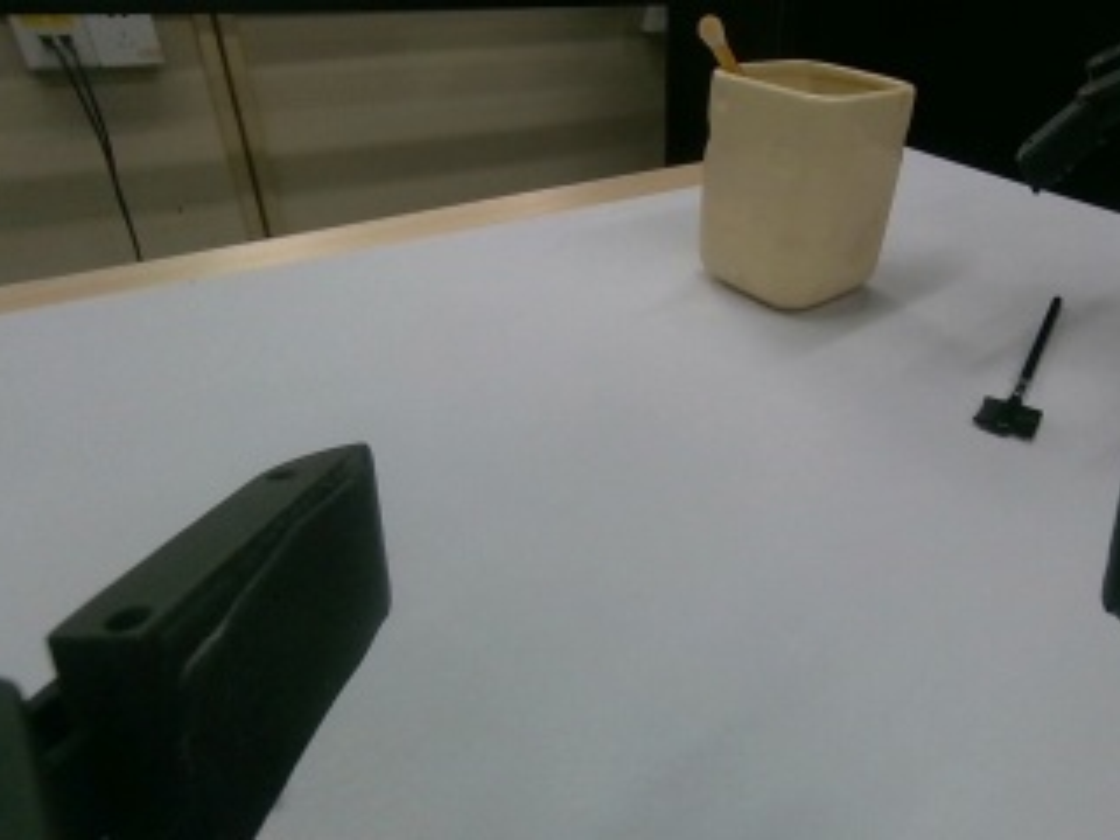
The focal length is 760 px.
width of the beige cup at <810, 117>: 10cm
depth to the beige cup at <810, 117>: 34cm
